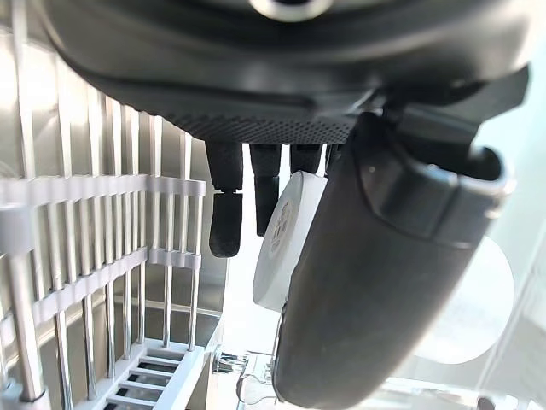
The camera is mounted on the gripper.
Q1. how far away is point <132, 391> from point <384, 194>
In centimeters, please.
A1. That's roughly 32.7 centimeters.

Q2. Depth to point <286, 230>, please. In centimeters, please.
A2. I'd say 11.1 centimeters.

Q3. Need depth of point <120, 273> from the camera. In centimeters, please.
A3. 26.2 centimeters or so.

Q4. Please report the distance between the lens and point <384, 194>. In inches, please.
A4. Depth: 1.8 inches.

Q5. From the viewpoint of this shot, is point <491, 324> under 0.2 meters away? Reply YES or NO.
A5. YES

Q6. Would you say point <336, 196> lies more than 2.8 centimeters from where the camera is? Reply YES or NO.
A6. YES

